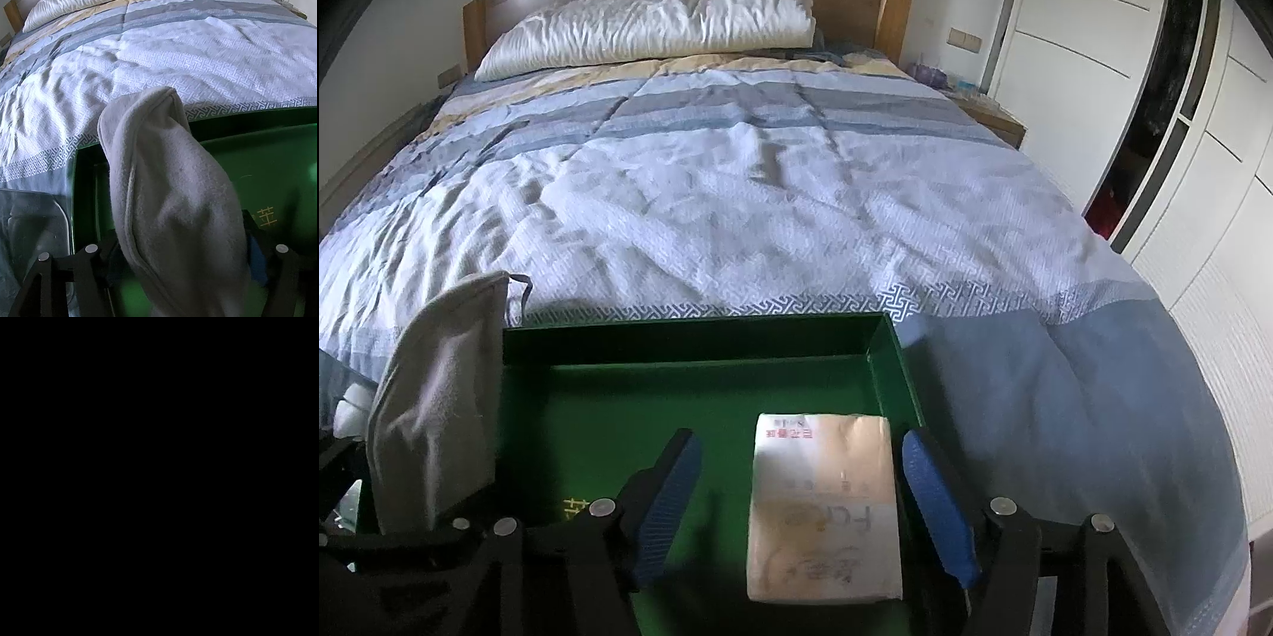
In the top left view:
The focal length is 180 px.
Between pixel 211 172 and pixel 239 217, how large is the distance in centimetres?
2.7

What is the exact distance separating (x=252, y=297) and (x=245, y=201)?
8.1 centimetres

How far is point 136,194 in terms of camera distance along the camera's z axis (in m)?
0.08

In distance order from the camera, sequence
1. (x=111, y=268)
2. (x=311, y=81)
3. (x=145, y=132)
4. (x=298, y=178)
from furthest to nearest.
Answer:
(x=311, y=81) → (x=298, y=178) → (x=145, y=132) → (x=111, y=268)

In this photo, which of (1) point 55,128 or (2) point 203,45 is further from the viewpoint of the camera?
(2) point 203,45

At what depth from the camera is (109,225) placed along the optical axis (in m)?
0.14

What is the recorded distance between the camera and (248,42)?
22.8 cm

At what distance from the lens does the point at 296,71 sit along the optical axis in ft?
0.60

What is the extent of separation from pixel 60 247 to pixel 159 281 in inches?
4.76

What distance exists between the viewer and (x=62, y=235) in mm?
143

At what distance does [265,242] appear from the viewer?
68 mm

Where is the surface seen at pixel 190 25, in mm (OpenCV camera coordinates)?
(54, -284, 293)

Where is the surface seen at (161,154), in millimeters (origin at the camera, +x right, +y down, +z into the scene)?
(2, -2, 95)

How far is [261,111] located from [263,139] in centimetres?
3.1

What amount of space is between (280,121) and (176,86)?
11.8 cm

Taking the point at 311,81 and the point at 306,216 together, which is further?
the point at 311,81

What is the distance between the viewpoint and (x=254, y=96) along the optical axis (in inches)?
6.66

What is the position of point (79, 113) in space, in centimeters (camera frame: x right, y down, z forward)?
(-10.0, -5.7, 20.1)

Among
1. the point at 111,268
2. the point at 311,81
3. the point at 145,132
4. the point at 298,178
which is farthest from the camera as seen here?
the point at 311,81

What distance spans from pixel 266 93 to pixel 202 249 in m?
0.18

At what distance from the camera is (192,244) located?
3.02 inches

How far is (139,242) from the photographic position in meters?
0.07

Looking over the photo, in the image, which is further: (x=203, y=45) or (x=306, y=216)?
(x=203, y=45)
